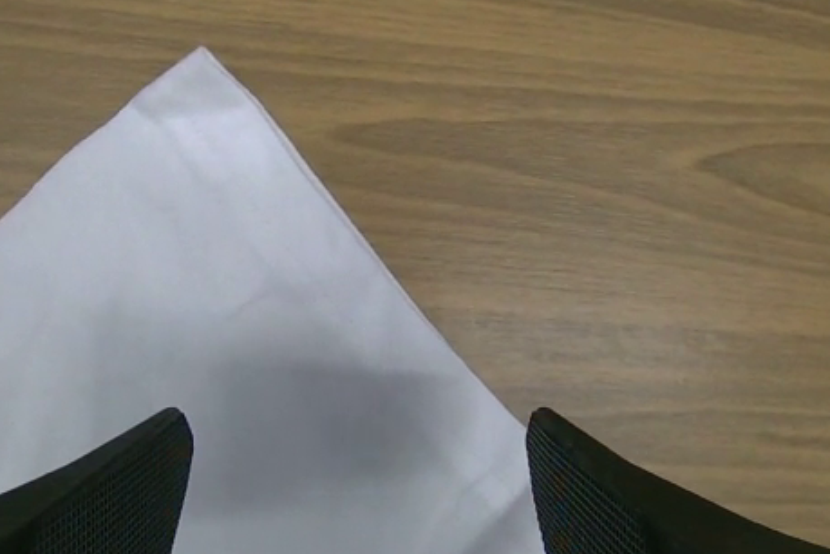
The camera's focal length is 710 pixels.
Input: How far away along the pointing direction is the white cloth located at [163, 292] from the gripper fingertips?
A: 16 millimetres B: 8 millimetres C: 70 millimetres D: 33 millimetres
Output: D: 33 millimetres
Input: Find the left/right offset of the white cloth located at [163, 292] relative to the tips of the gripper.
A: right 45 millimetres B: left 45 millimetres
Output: B: left 45 millimetres
